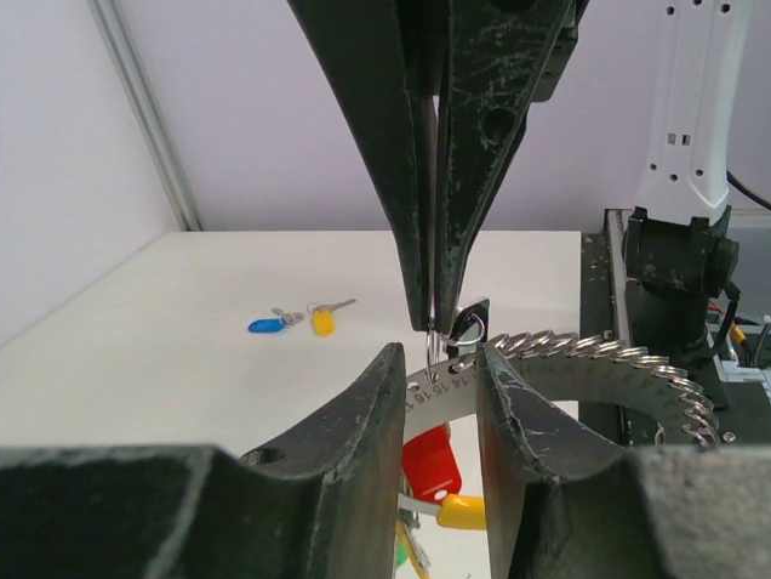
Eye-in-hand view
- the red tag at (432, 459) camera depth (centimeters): 20.4
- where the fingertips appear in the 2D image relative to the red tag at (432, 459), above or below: above
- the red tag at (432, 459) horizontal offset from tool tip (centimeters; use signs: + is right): -0.4
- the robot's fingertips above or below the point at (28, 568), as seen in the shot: above
